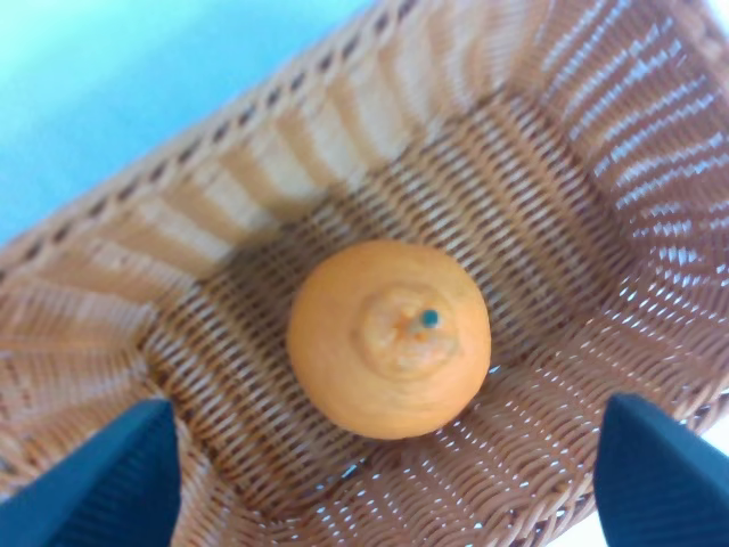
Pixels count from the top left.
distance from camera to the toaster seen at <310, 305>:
Not found.
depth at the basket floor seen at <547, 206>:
32.0cm.
